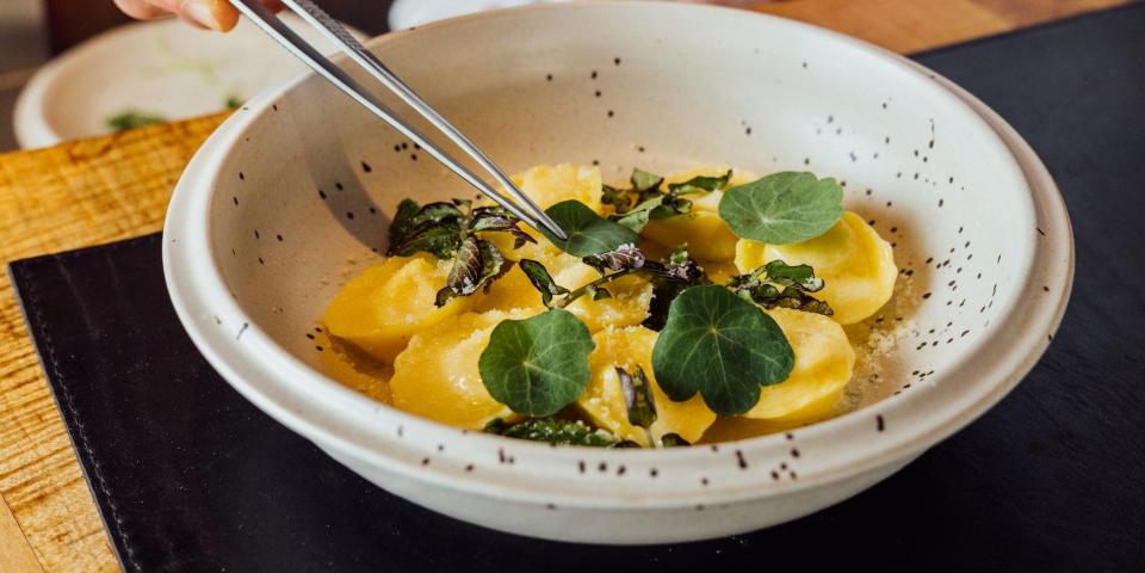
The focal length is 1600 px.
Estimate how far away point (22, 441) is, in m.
0.443
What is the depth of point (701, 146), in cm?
54.4
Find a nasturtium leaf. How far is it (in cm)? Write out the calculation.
Position in the image: (719, 350)
Edges: (660, 334), (790, 370)
Span in the image = √((790 − 660)² + (370 − 334)²) = 135 px
Physical span ≈ 3.4 cm
Distance from the camera = focal length × physical span / span in the image = 1600 × 3.4 / 135 = 40.3 cm
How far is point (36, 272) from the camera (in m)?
0.495
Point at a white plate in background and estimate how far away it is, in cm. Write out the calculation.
Position in the image: (153, 78)
Edges: (17, 106), (360, 32)
Span in the image = √((360 − 17)² + (106 − 32)²) = 351 px
Physical span ≈ 18.3 cm
Distance from the camera = focal length × physical span / span in the image = 1600 × 18.3 / 351 = 83.4 cm
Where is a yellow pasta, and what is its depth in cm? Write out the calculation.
Position in the image: (836, 265)
Edges: (736, 244), (895, 278)
Span in the image = √((895 − 736)² + (278 − 244)²) = 163 px
Physical span ≈ 4.6 cm
Distance from the camera = focal length × physical span / span in the image = 1600 × 4.6 / 163 = 45.2 cm
